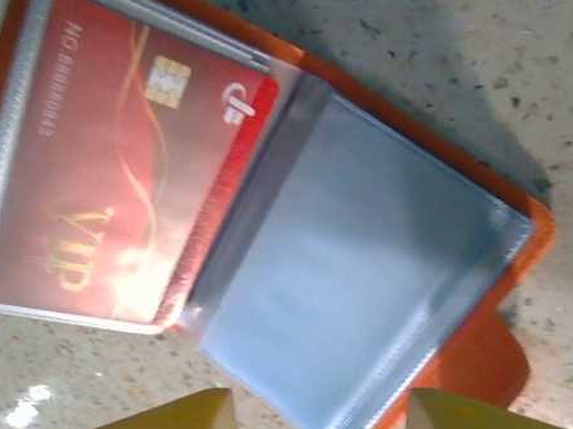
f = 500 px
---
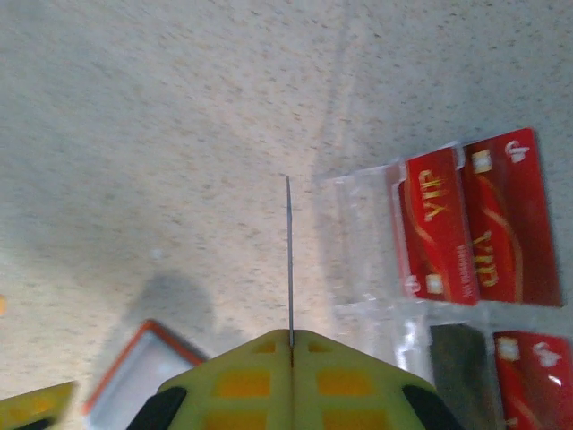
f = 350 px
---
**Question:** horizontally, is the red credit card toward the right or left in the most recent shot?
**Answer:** Right.

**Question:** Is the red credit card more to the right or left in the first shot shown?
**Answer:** Left.

